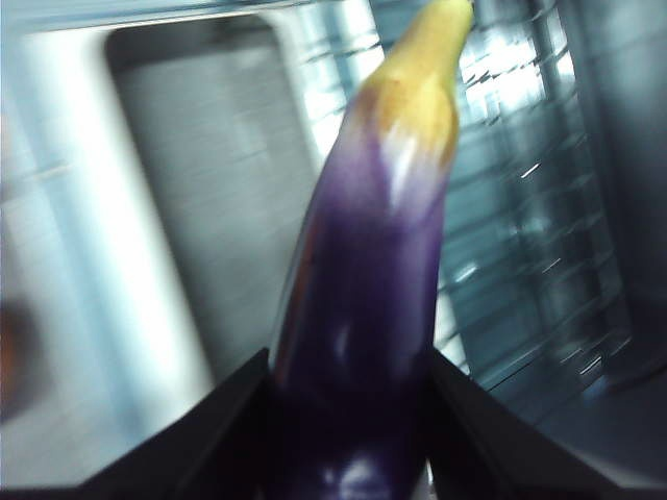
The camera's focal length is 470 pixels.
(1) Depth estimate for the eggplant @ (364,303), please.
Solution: 8.6 cm
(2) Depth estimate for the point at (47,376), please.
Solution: 20.8 cm
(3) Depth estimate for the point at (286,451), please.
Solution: 8.6 cm
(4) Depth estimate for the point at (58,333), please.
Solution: 21.1 cm
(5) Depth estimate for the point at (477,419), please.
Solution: 8.3 cm
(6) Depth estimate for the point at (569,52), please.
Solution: 32.4 cm
